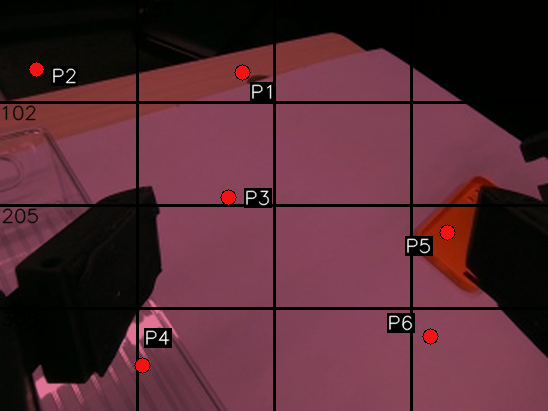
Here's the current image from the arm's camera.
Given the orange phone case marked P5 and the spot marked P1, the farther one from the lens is the spot marked P1.
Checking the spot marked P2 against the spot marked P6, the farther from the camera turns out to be the spot marked P2.
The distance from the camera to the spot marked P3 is 34 centimetres.
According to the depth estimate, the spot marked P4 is 24 centimetres from the camera.
